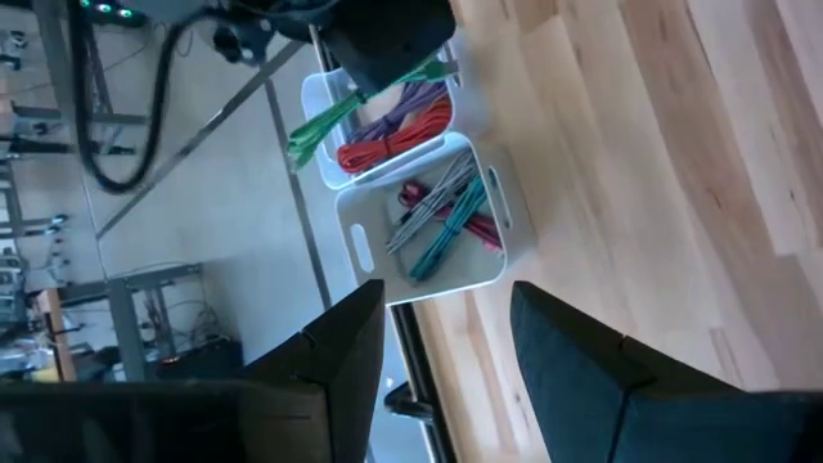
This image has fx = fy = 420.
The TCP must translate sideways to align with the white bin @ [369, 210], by 66 millimetres to the left.
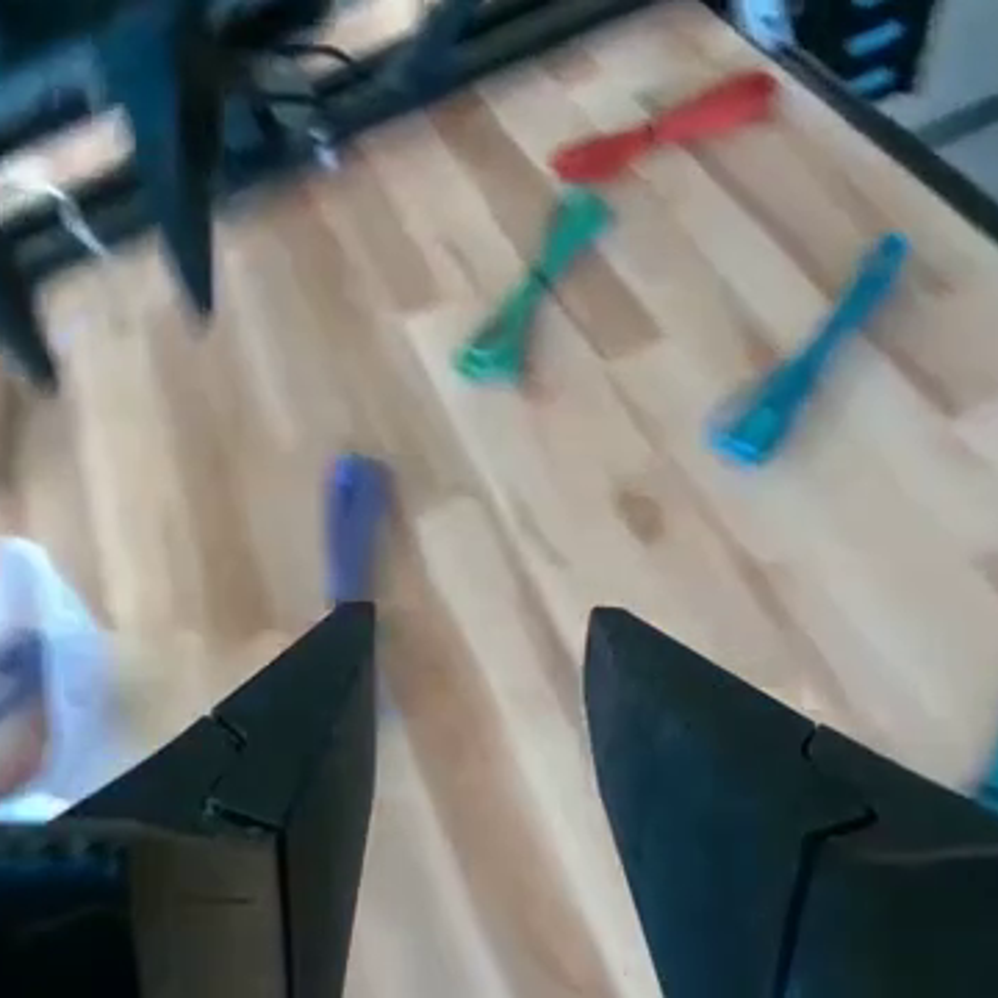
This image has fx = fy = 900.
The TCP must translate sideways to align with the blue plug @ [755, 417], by 169 millimetres to the right.
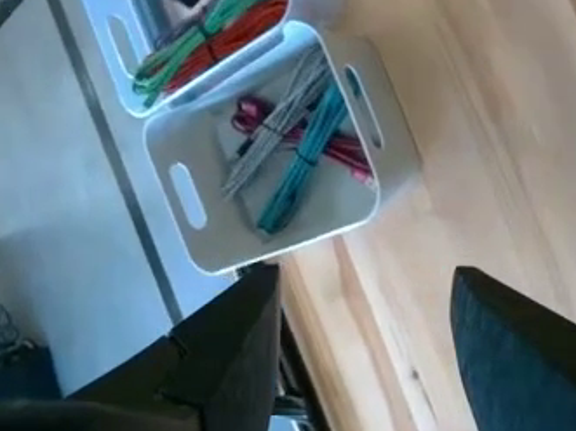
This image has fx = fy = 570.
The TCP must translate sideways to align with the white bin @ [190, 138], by 126 millimetres to the left.
